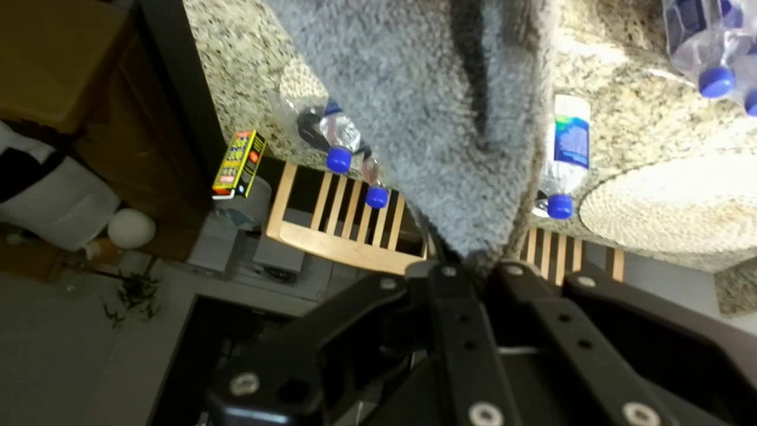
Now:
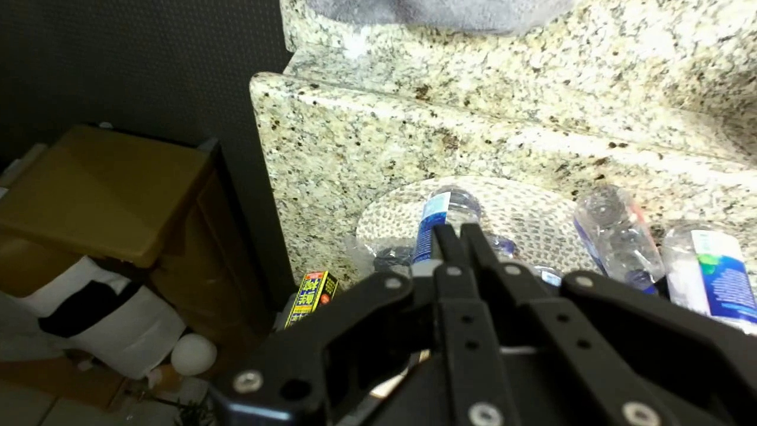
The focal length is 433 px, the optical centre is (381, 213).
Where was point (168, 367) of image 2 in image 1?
[105, 241]
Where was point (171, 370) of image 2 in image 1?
[109, 243]
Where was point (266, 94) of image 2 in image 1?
out of view
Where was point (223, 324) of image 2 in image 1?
[160, 199]
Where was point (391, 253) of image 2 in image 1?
[312, 110]
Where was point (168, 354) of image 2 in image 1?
[104, 228]
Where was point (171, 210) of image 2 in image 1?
[91, 73]
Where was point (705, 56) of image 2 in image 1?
out of view
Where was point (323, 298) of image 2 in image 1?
[251, 155]
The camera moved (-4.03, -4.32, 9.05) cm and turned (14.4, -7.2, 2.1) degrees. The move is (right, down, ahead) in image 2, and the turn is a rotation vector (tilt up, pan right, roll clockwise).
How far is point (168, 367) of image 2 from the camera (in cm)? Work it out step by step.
In image 1: (105, 241)
Lens distortion: small
Corrected for the turn = (105, 241) rotated by (-14.4, 7.2, -2.1) degrees = (168, 358)
Parallax in y = 358 - 367 = -9 px, too small to triangulate
Depth ~ 303.8 cm
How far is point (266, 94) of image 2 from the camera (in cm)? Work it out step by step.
In image 1: out of view, so can't triangulate
Depth ~ 50.3 cm
